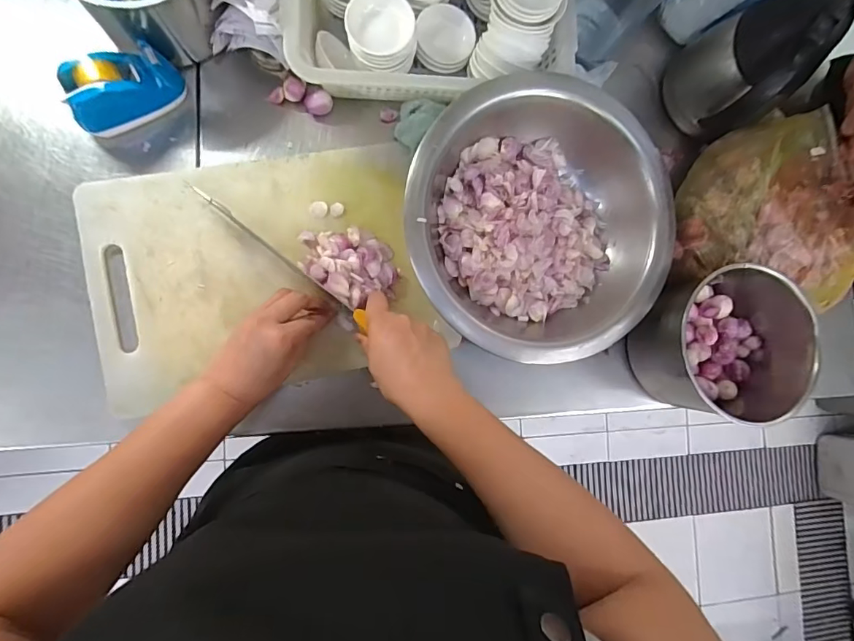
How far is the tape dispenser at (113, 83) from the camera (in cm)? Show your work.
Opposite edges: (68, 105), (179, 71)
Real size ≈ 12.5 cm
Size in pixels = √((179 − 68)² + (105 − 71)²) = 116 px
Focal length ≈ 460 px
Distance from the camera = focal length × real size / size in pixels = 460 × 12.5 / 116 = 49.6 cm
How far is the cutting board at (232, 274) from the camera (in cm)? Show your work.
Opposite edges: (90, 306), (403, 235)
Real size ≈ 36.8 cm
Size in pixels = √((403 − 90)² + (306 − 235)²) = 321 px
Distance from the camera = focal length × real size / size in pixels = 460 × 36.8 / 321 = 52.7 cm
